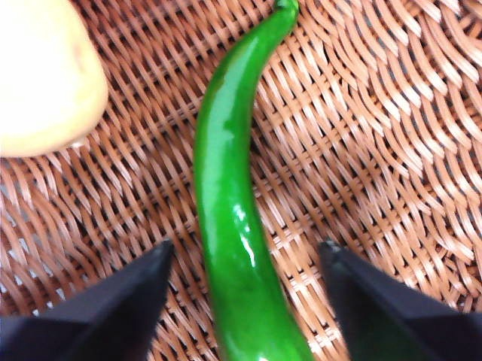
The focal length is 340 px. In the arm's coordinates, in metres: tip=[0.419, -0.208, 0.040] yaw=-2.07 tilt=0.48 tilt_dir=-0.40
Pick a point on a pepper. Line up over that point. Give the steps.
Pepper: pixel (230, 218)
Where the gripper would land: (246, 250)
Error right in the image ≈ -0.004 m
Error up in the image ≈ 0.012 m
Image right, in the arm's axes = (cos(yaw), sin(yaw)) = (cos(-2.07), sin(-2.07)) = (-0.479, -0.878)
Image up, in the arm's axes = (-sin(yaw), cos(yaw)) = (0.878, -0.479)
Move = error right * image right + error up * image up = -0.004 * (-0.479, -0.878) + 0.012 * (0.878, -0.479) = (0.012, -0.002) m
New position = tip + move = (0.419, -0.208) + (0.012, -0.002) = (0.431, -0.210) m
Distance to move = sqrt(0.012^2 + (-0.002)^2) = 0.012 m
Lined up before the move (within 0.02 m)? 0.012 < 0.02, so yes
